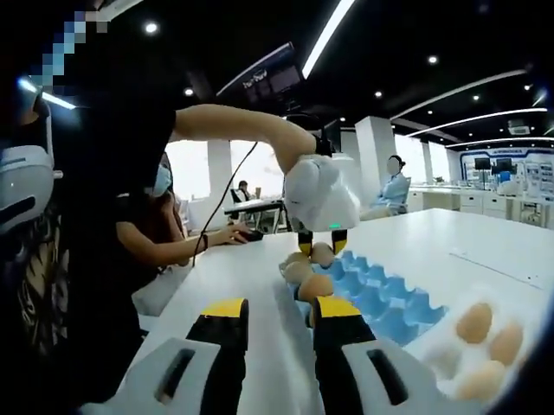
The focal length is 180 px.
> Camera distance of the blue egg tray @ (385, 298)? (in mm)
170 millimetres
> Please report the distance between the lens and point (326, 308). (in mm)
93 millimetres
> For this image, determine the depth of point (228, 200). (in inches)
175.0 inches
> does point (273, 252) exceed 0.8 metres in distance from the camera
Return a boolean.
false
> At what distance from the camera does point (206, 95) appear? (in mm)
2615 millimetres
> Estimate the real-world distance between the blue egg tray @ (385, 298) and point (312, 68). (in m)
2.799 metres
